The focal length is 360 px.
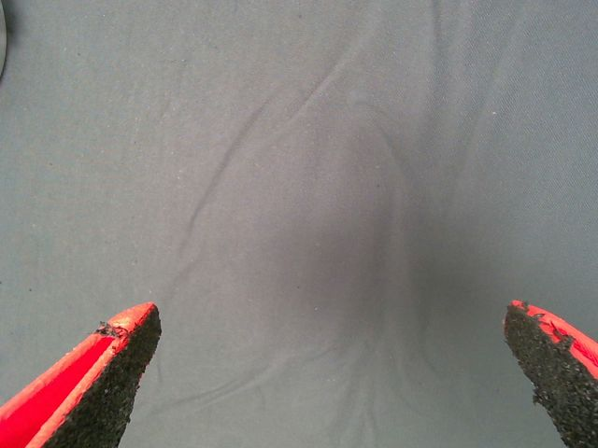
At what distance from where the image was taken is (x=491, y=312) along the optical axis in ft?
0.858

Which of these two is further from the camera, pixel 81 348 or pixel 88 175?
pixel 88 175

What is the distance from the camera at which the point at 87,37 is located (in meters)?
0.211

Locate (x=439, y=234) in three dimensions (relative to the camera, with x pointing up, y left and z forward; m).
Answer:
(-0.011, -0.093, 0.246)

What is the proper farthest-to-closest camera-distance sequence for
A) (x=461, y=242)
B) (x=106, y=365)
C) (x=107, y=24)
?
(x=461, y=242)
(x=107, y=24)
(x=106, y=365)

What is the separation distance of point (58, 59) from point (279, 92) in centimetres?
13.4

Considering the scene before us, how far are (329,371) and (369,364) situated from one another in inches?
1.22

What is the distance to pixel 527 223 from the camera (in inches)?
9.67

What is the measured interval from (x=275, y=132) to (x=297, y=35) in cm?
5.9

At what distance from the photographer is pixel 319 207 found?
24.0 centimetres

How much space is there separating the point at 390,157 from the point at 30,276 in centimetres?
25.8

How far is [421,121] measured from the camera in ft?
0.748

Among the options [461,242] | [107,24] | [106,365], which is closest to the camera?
[106,365]

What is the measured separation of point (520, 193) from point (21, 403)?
0.269 meters

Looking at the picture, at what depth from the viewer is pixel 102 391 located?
69 millimetres

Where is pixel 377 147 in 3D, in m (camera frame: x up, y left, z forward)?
(0.046, -0.047, 0.231)

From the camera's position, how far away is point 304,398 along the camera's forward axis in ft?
0.915

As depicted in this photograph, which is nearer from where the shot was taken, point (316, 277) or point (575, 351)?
point (575, 351)

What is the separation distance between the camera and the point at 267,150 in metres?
0.230

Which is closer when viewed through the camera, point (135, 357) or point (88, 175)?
point (135, 357)

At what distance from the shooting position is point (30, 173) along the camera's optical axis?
0.747 feet

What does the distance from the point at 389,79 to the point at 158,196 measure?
16.5 centimetres

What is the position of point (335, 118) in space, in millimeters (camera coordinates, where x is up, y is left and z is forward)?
(64, -20, 227)
